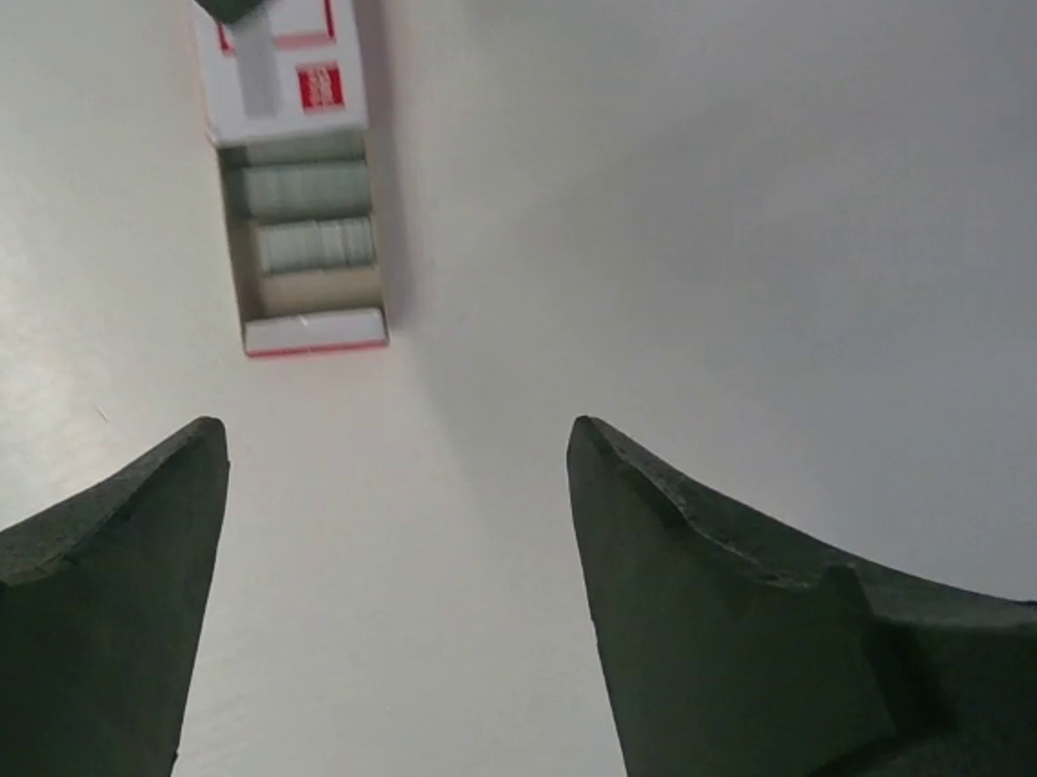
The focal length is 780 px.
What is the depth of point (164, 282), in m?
0.207
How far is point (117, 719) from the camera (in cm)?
9.0
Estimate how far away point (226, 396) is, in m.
0.215
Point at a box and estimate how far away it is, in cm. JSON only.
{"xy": [284, 88], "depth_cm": 19.5}
